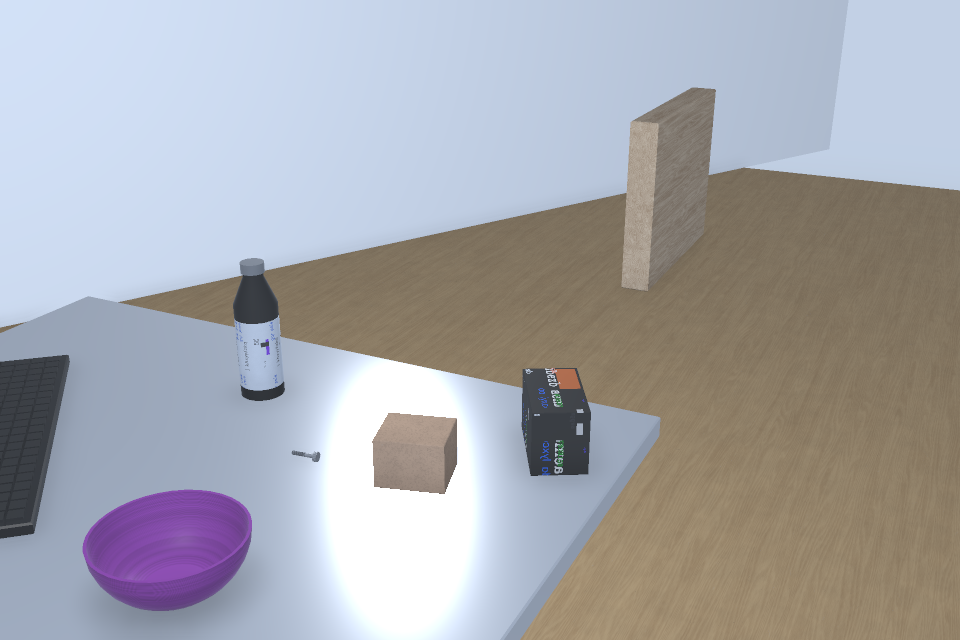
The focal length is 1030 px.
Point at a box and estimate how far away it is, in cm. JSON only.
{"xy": [415, 453], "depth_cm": 109.9}
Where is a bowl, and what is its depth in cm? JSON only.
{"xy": [169, 548], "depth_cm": 99.9}
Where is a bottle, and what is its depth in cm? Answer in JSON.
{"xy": [258, 334], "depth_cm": 128.6}
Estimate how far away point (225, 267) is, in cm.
375.8
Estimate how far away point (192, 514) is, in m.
1.01
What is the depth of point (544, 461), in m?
1.14
